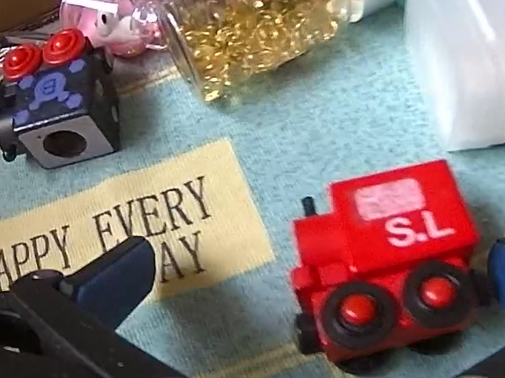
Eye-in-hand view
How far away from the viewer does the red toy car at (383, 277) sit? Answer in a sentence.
I'd say 128 mm.
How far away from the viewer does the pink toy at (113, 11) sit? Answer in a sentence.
I'd say 198 mm.
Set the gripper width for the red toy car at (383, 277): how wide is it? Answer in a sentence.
I'd say 49 mm.
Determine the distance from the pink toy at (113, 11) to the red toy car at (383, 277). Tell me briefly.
Roughly 151 mm.
